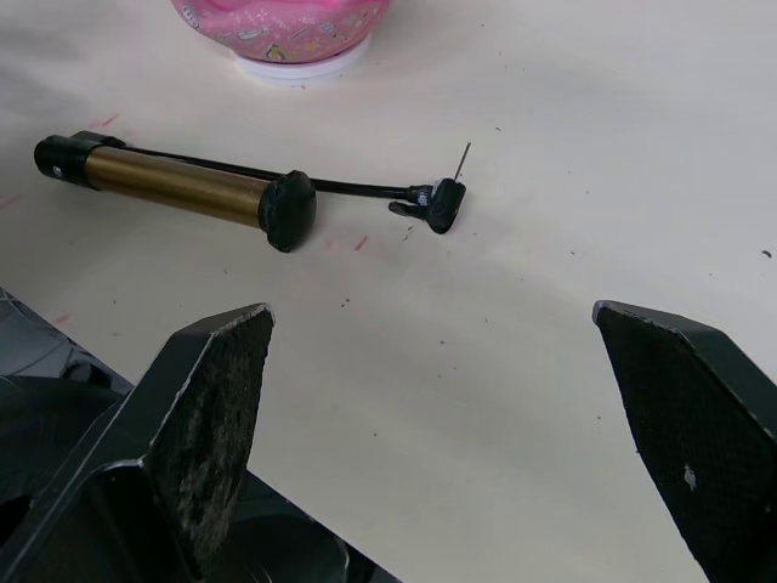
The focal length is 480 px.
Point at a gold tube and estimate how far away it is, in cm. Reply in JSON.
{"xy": [222, 194], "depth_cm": 25.9}
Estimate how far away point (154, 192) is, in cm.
27.4
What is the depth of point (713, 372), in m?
0.066
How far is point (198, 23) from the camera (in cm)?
32.1
